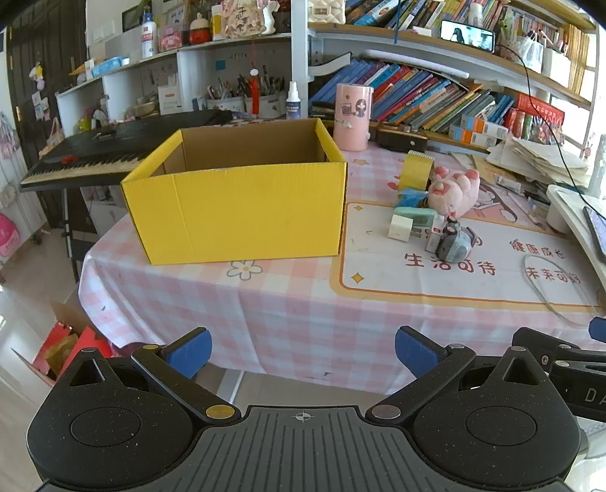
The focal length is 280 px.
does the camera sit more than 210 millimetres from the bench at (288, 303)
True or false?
true
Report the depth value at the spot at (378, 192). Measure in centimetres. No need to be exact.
That's 48 centimetres.
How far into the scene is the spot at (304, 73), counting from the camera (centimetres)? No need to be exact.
The camera is 64 centimetres from the spot at (304, 73).
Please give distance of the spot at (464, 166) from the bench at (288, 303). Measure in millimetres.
Approximately 601 millimetres.
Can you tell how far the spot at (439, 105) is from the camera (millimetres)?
The spot at (439, 105) sits about 681 millimetres away.
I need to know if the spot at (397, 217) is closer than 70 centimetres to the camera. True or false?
true
